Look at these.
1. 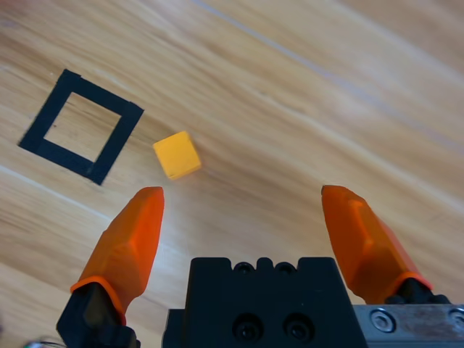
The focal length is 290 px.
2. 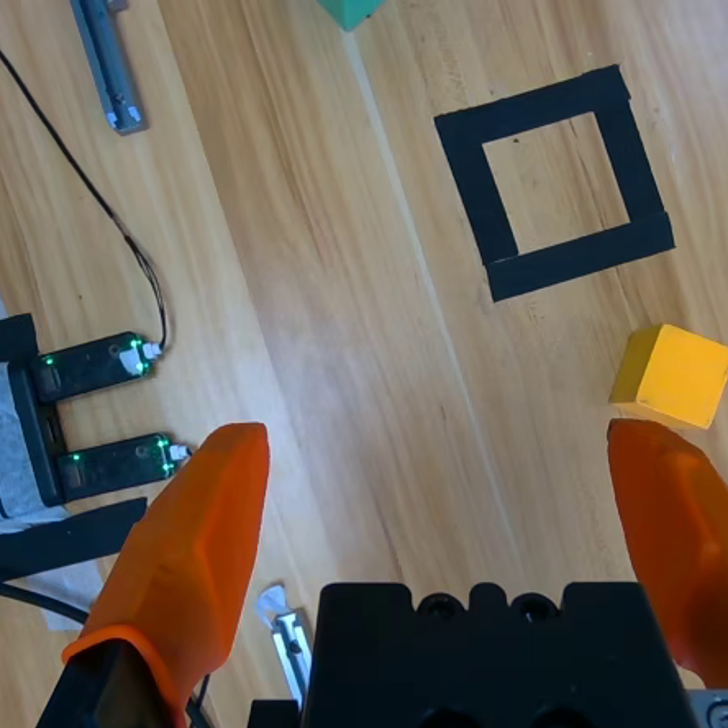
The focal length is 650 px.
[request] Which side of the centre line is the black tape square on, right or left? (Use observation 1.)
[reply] Left.
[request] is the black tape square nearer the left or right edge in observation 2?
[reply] Right.
